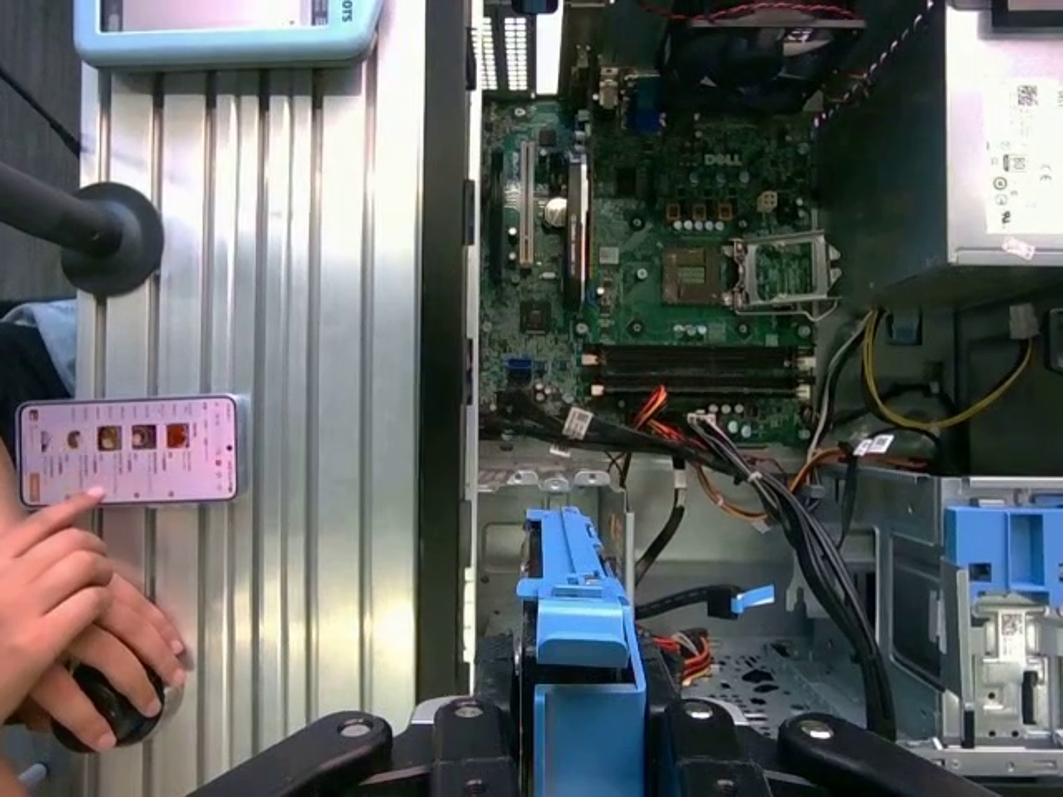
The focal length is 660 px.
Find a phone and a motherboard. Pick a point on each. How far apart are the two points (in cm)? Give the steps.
Phone: pixel (145, 449), depth ≈ 46.9 cm
Motherboard: pixel (655, 249), depth ≈ 46.6 cm
Offset across the image ≈ 39.1 cm
Depth offset = 46.9 − 46.6 = 0.3 cm
Distance = √(offset across the image² + depth offset²) = √(39.1² + 0.3²) = 39.1 cm
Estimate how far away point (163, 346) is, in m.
0.480
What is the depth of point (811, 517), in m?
0.386
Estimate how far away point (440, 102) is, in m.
0.304
